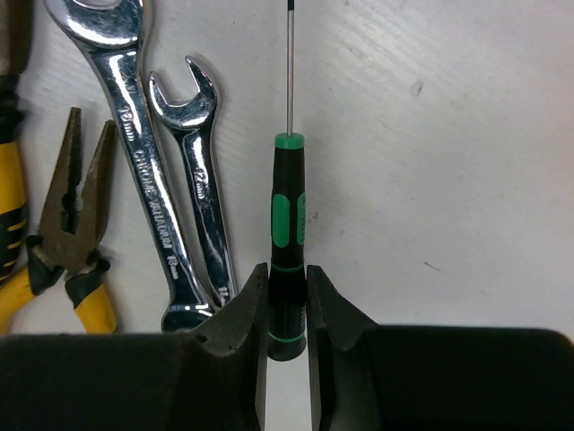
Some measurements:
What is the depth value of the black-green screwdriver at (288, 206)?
Roughly 4.7 in
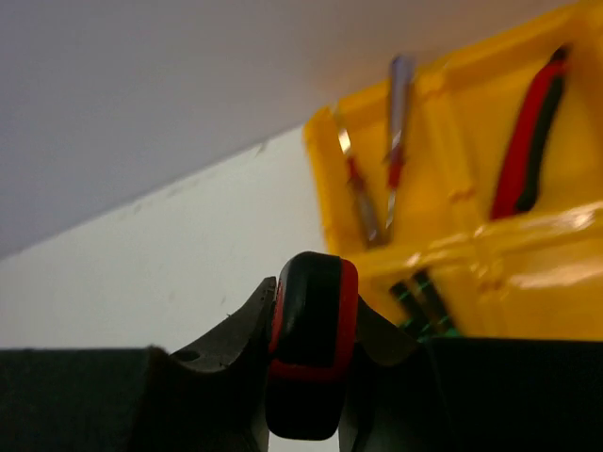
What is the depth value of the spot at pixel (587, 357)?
Roughly 1.3 in
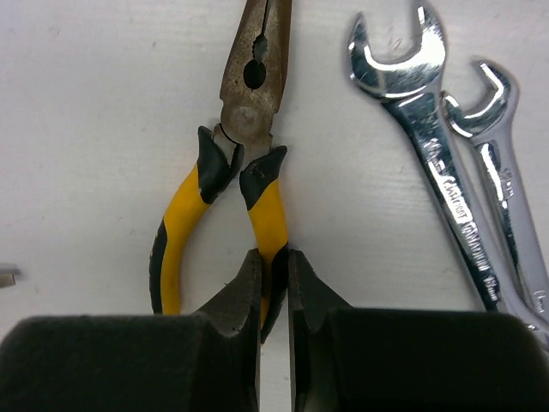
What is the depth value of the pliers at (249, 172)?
Roughly 4.8 in
